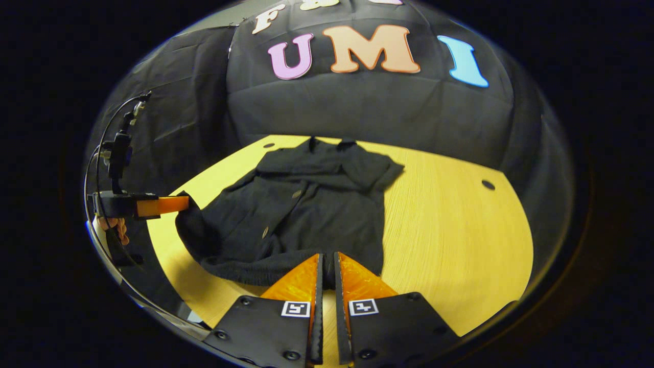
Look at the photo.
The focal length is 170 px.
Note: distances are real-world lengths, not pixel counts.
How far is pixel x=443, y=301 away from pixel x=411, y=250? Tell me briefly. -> Around 112 millimetres, point to point.
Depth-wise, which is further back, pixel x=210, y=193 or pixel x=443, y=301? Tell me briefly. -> That would be pixel x=210, y=193.
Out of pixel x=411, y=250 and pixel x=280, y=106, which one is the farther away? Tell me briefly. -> Probably pixel x=280, y=106.
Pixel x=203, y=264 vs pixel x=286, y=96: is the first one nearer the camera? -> yes
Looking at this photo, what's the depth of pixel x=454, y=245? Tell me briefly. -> Approximately 208 millimetres.
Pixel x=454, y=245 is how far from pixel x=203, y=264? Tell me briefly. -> Roughly 394 millimetres in a straight line.
